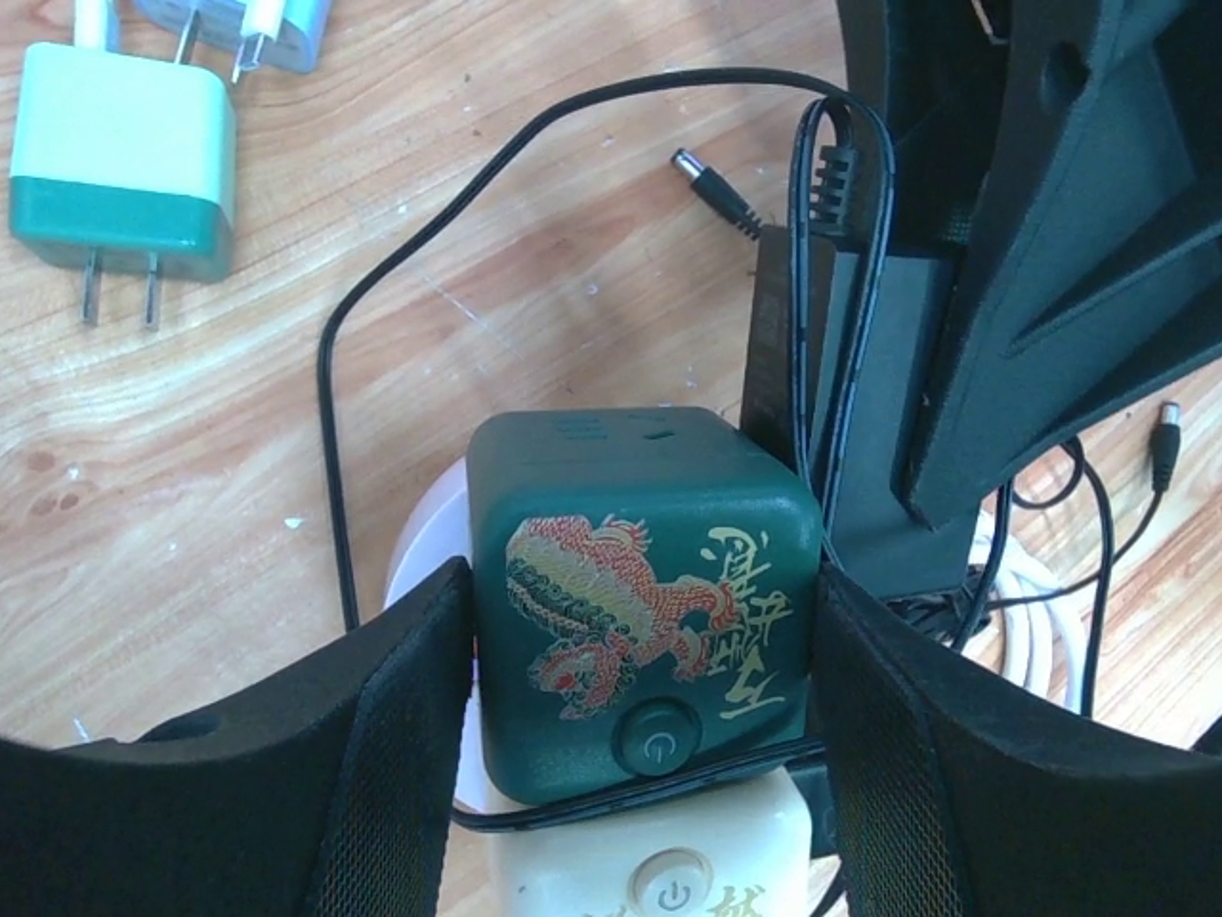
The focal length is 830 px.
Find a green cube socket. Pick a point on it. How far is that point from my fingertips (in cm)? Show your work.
Where the fingertips would meet: at (648, 569), depth ≈ 14.9 cm
Green cube socket: at (646, 526), depth ≈ 12.6 cm
Forward = object depth − fingertip depth = 12.6 − 14.9 = -2.3 cm
Right of the fingertips ≈ 0.0 cm
Down from the fingertips ≈ -0.9 cm
Distance = √(forward² + right² + down²) = √((-2.3)² + 0.0² + (-0.9)²) = 2.5 cm
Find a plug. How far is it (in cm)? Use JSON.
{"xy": [123, 128], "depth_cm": 18.2}
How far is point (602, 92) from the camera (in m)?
0.24
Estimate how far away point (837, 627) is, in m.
0.12
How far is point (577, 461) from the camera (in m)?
0.14
